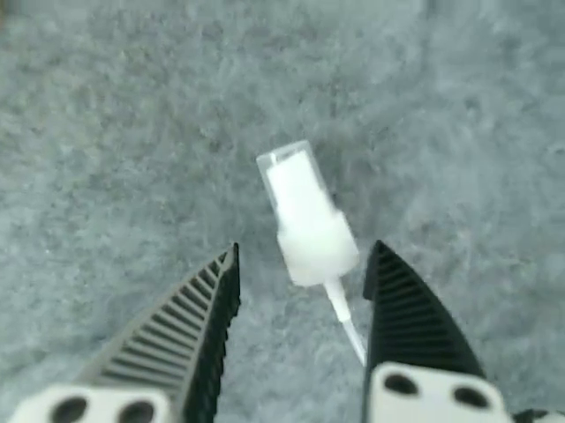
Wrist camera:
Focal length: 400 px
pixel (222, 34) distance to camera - 0.116 m
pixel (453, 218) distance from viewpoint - 0.130 m
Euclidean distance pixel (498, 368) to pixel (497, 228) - 0.052 m
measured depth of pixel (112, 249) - 0.128 m
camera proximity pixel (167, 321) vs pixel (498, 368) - pixel (167, 321)
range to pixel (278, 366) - 0.139 m
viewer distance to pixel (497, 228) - 0.131 m
